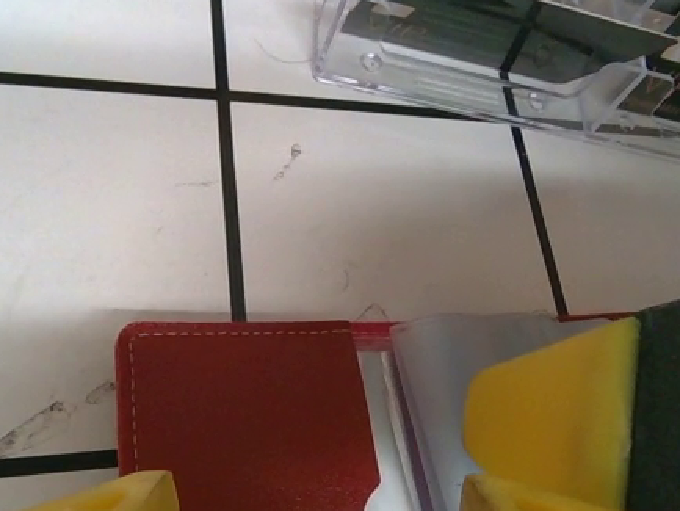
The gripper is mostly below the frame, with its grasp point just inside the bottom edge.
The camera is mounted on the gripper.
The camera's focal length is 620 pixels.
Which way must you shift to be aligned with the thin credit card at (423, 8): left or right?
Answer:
right
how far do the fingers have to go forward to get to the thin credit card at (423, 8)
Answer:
13.0 centimetres
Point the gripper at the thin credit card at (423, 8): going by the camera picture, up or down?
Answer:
up
